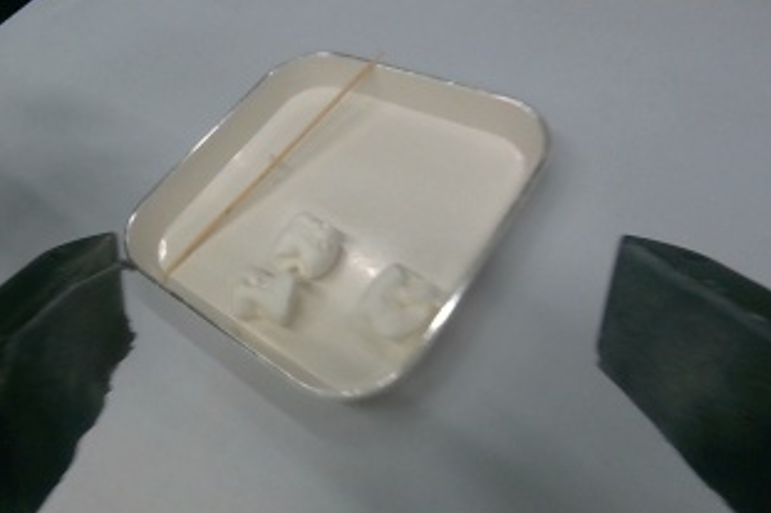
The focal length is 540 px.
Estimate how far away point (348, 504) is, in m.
0.17
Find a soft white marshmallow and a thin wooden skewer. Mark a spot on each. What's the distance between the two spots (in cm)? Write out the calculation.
Soft white marshmallow: pixel (306, 254), depth: about 22.5 cm
Thin wooden skewer: pixel (368, 68), depth: about 27.2 cm
Difference in the image plane: about 9.7 cm
Depth difference = 27.2 - 22.5 = 4.7 cm
Distance = sqrt(difference in the image plane^2 + depth difference^2) = sqrt(9.7^2 + 4.7^2) = 10.8 cm
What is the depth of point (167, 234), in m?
0.26
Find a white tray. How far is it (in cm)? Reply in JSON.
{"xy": [410, 172], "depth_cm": 24.4}
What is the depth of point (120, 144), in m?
0.32
